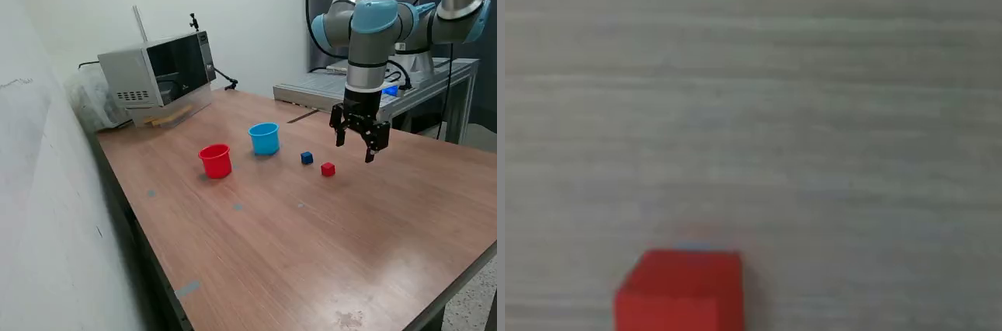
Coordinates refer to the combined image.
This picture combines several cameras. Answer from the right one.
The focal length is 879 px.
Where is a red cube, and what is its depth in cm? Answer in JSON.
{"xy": [680, 318], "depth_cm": 20.7}
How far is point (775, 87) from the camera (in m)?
0.220
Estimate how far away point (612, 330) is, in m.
0.239
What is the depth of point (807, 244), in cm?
22.7
